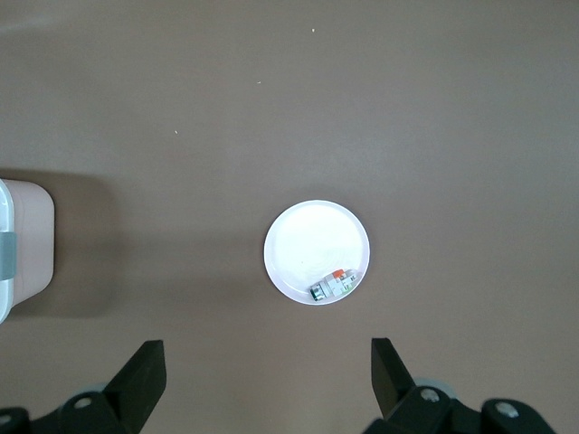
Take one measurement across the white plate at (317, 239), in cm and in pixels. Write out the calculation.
True span ≈ 18.3 cm
Opposite edges: (264, 253), (369, 253)
Span in the image = 369 - 264 = 105 px
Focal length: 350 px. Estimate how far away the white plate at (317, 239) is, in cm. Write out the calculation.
Distance = focal length × true span / span in the image = 350 × 18.3 / 105 = 61.0 cm
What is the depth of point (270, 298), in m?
0.630
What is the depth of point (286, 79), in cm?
60.2
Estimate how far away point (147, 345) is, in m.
0.144
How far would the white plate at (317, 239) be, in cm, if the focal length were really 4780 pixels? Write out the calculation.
Distance = focal length × true span / span in the image = 4780 × 18.3 / 105 = 833.1 cm
